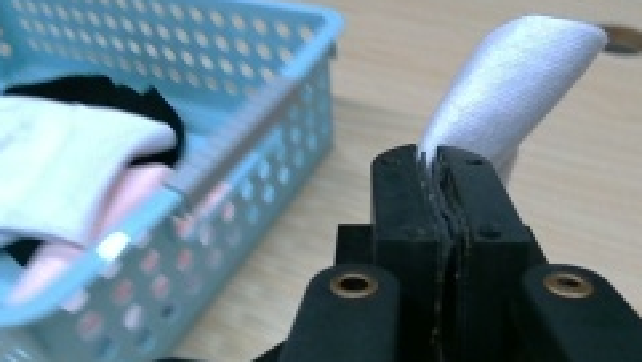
Camera distance of the point at (616, 211)? Report lengths in inches.
11.3 inches from the camera.
So is the point at (107, 81) further from the camera than 9 inches, would you say? (yes/no)
Yes
Please compute the straight-line distance between the point at (592, 336) and the point at (616, 211). Report lengths in inches.
My estimate is 10.2 inches.
Can you estimate how far the point at (443, 163) is from the point at (542, 312)? Report lengths in inches.
1.8 inches or so.
Which one is more distant from the lens: the point at (592, 336) or the point at (179, 43)?
The point at (179, 43), I'd say.
Does the point at (568, 227) fall at a range of less than 20 inches from the camera? (yes/no)
Yes
Compute the depth of the point at (443, 163) in camera coordinates. Report lengths in inches.
Maybe 4.2 inches.
